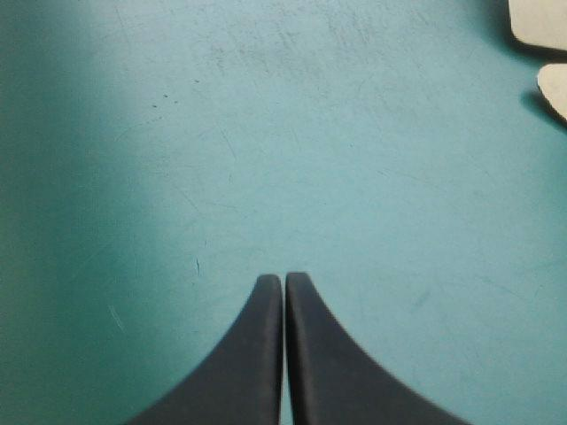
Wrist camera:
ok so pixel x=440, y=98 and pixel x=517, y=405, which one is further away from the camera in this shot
Pixel x=440, y=98
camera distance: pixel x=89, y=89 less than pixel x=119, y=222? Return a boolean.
False
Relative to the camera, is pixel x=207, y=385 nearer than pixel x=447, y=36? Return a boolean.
True
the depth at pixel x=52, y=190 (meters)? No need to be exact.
0.30 m
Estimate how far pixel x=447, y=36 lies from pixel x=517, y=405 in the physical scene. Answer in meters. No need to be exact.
0.33 m
